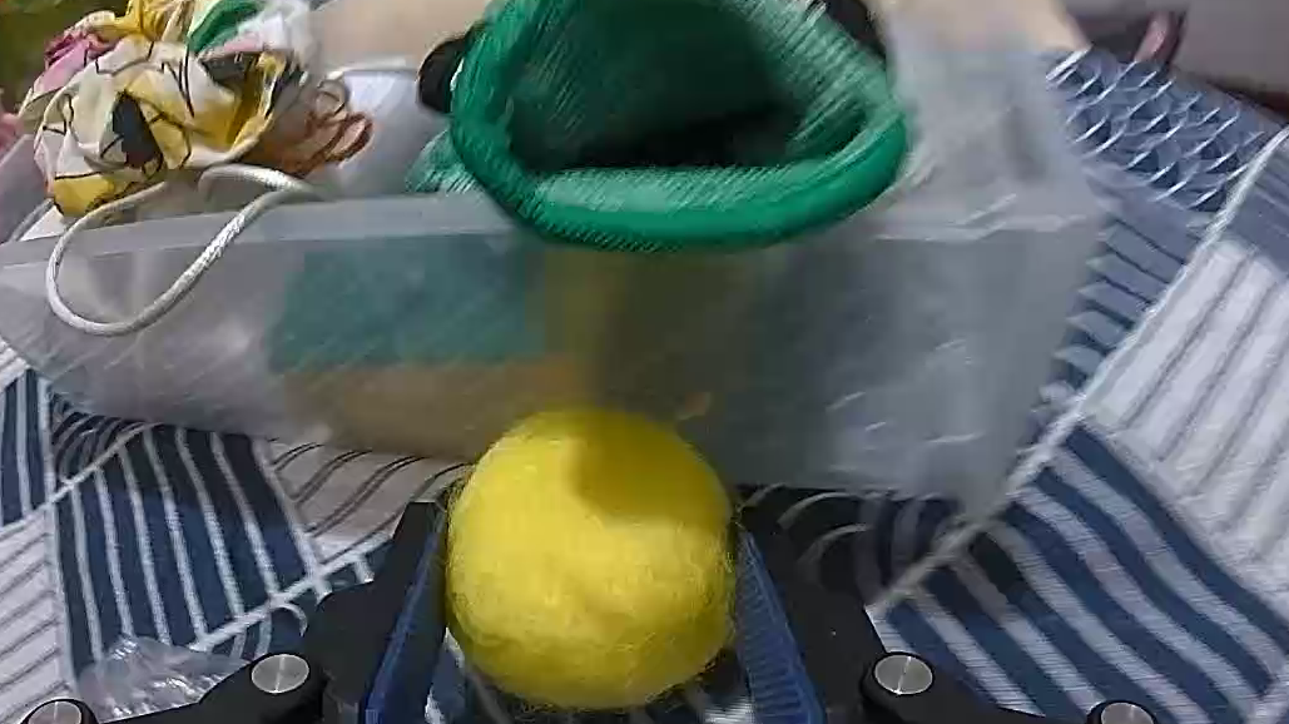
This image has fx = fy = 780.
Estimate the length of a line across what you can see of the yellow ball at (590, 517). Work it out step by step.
Physical size ≈ 4.6 cm
Opposite edges: (590, 407), (590, 712)
Apparent size = 712 - 407 = 305 px
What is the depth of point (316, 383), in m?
0.140
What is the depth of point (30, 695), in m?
0.139
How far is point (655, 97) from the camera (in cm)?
9.3
